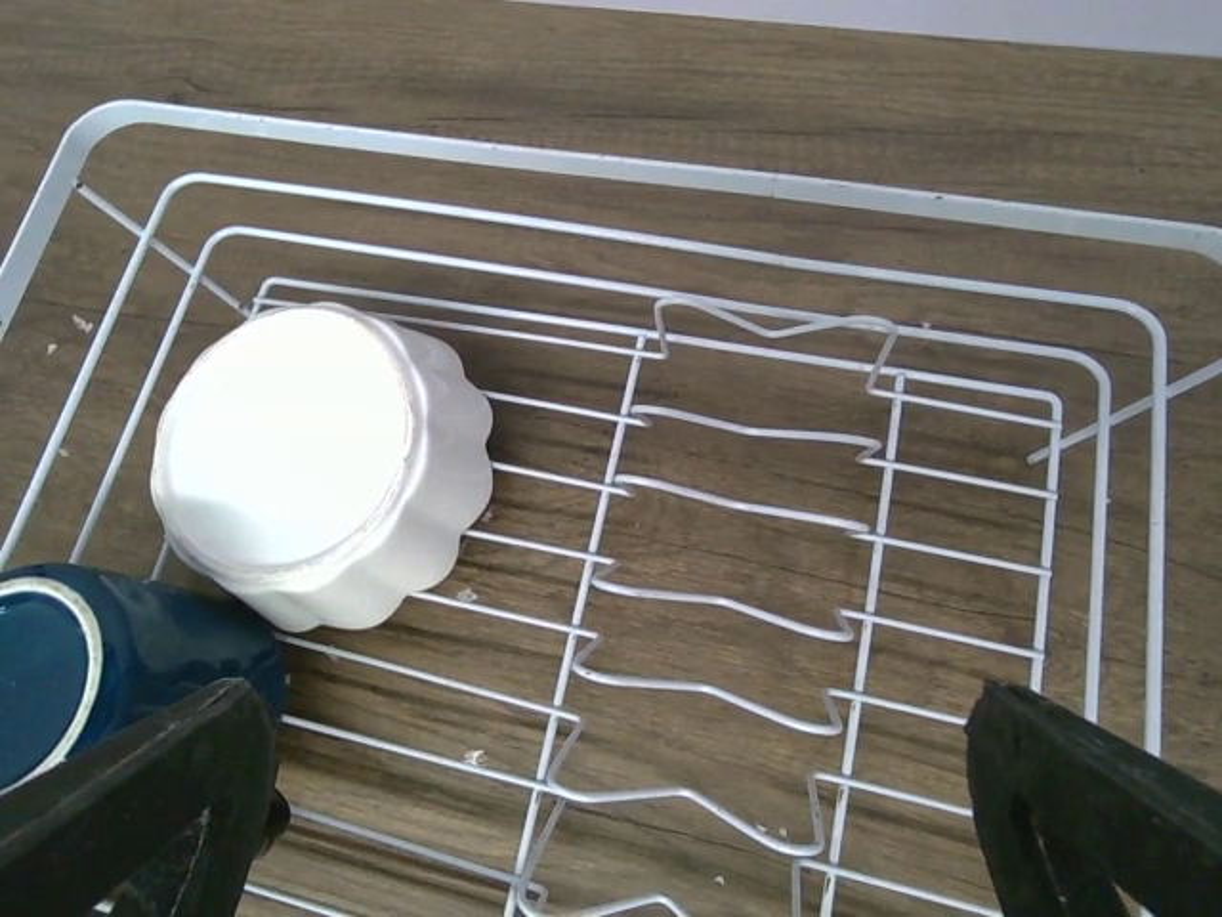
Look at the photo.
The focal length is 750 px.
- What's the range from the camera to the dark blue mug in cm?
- I'd say 23 cm.
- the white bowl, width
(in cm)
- About 13 cm.
